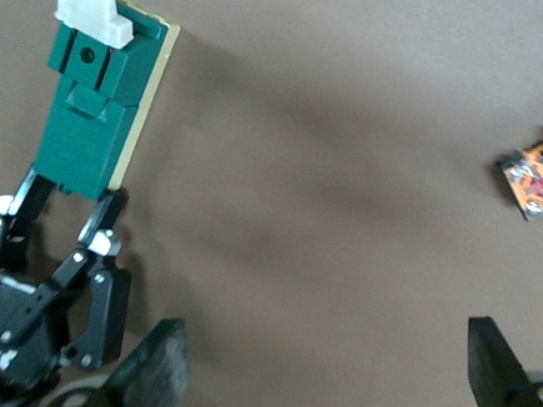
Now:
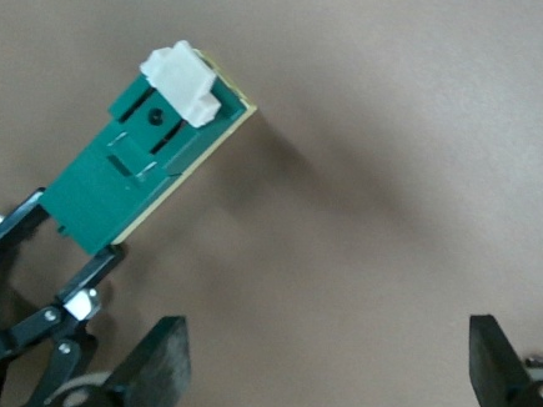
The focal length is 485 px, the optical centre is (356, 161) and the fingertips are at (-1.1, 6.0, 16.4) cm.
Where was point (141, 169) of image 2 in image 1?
[100, 110]
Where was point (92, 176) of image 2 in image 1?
[67, 132]
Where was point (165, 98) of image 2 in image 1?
[85, 33]
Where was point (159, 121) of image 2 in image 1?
[92, 58]
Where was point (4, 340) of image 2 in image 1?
[50, 285]
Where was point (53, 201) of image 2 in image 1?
[46, 167]
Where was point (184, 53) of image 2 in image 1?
out of view
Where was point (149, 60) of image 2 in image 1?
[59, 6]
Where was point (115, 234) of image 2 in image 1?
[105, 176]
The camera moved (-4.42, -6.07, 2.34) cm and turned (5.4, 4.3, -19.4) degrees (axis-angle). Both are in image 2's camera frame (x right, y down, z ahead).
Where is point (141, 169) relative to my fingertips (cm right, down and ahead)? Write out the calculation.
Same point in image 1: (100, 110)
Lens distortion: small
Corrected for the turn = (100, 110) rotated by (-5.4, -4.3, 19.4) degrees = (81, 63)
Parallax in y = 63 - 169 = -106 px
Pixels from centre = 63 - 161 = -98 px
Depth = (focal length * move down - pixels from centre * move ahead) / parallax = (485 * (-6.07) - (-98) * 2.34) / (-106) = (-2943.95 - (-229.32)) / (-106) = -2714.63 / (-106) = 25.6 cm
Right of the camera = (x - centre x) * depth / focal length = (141 - 356) * 25.6 / 485 = -11.3 cm
Down from the camera = (y - centre y) * depth / focal length = (169 - 161) * 25.6 / 485 = 0.4 cm
Offset = (right, down, depth) - fingertips = (-11.3, 0.4, 25.6) - (-1.1, 6.0, 16.4) = (-10.2, -5.6, 9.2) cm
Is that point where the fingertips would close? no
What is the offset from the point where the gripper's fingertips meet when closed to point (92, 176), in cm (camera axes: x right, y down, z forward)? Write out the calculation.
Same point in image 1: (67, 132)
Lens distortion: small
Corrected for the turn = (67, 132) rotated by (-5.4, -4.3, 19.4) degrees = (39, 73)
Parallax in y = 73 - 176 = -103 px
Pixels from centre = 73 - 161 = -88 px
Depth = (focal length * move down - pixels from centre * move ahead) / parallax = (485 * (-6.07) - (-88) * 2.34) / (-103) = (-2943.95 - (-205.92)) / (-103) = -2738.03 / (-103) = 26.6 cm
Right of the camera = (x - centre x) * depth / focal length = (92 - 356) * 26.6 / 485 = -14.5 cm
Down from the camera = (y - centre y) * depth / focal length = (176 - 161) * 26.6 / 485 = 0.8 cm
Offset = (right, down, depth) - fingertips = (-14.5, 0.8, 26.6) - (-1.1, 6.0, 16.4) = (-13.4, -5.2, 10.2) cm
Is that point where the fingertips would close? no
